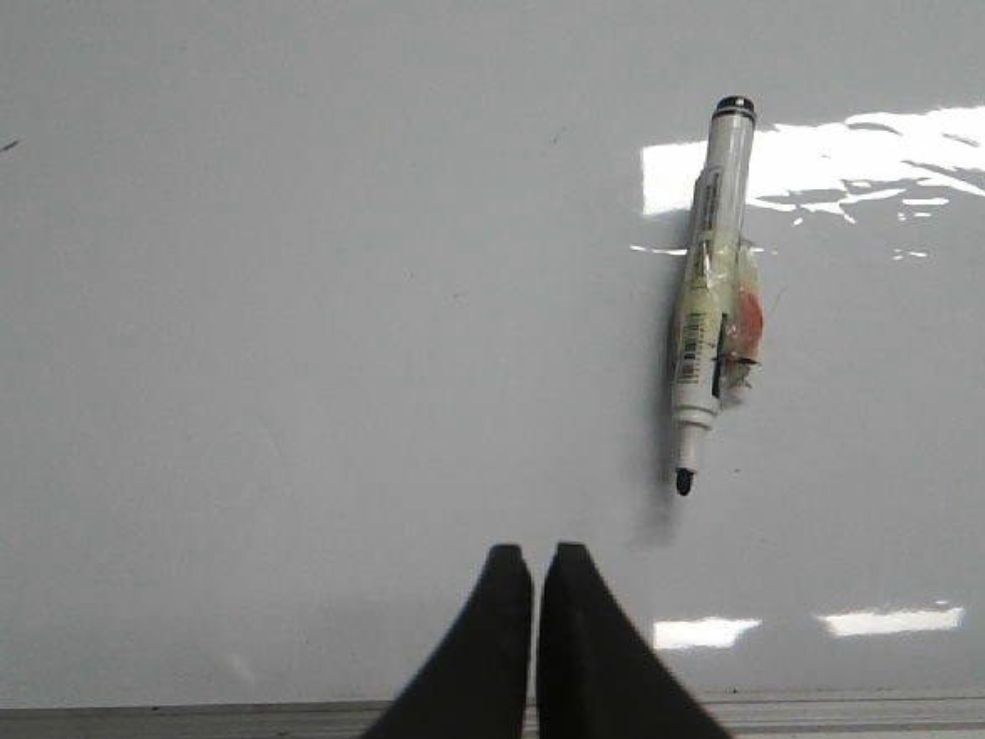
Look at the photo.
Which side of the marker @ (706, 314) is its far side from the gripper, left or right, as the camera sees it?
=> Right.
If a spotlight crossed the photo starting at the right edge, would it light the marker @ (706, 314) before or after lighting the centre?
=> Before.
